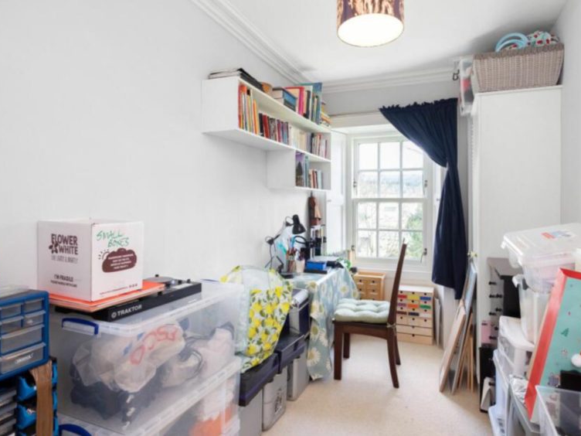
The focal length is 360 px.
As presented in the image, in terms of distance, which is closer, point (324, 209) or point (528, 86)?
point (528, 86)

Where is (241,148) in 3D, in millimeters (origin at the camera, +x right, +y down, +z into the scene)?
(-357, -519, 2668)

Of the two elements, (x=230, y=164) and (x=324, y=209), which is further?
(x=324, y=209)

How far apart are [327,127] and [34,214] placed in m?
2.64

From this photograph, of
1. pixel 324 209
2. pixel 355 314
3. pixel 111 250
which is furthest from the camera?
pixel 324 209

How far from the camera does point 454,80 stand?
10.5 feet

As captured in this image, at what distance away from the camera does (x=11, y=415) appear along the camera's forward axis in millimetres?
1071

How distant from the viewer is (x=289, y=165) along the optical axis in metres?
2.98

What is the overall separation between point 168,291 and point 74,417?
54 cm

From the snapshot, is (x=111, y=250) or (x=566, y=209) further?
(x=566, y=209)

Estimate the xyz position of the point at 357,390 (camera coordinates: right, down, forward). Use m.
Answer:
(0.49, 1.24, 2.52)

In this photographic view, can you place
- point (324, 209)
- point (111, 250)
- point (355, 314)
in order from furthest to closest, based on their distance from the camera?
point (324, 209), point (355, 314), point (111, 250)

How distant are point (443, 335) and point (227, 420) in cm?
234

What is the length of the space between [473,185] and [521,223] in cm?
50

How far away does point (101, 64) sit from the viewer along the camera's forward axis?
1.65 m

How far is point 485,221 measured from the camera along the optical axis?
230cm

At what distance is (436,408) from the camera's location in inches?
89.2

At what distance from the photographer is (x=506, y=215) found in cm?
225

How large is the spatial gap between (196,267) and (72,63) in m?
1.22

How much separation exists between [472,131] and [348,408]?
2379 millimetres

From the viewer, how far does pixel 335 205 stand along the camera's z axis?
158 inches

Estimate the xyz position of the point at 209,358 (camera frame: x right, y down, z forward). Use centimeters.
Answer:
(-36, 63, 162)

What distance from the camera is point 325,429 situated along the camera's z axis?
6.91 ft
